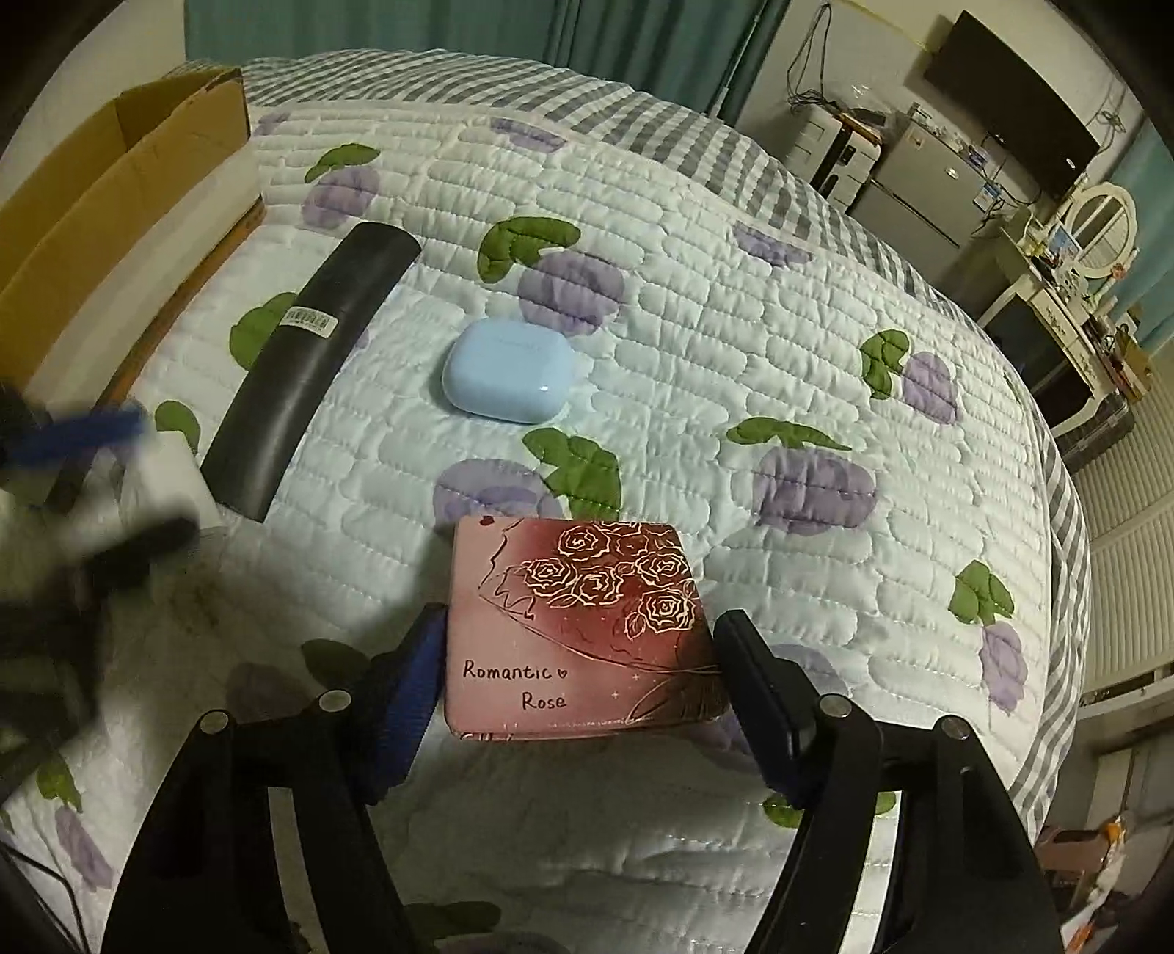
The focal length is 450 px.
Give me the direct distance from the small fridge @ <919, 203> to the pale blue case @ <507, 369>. 1.670 m
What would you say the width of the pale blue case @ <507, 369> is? 0.048 m
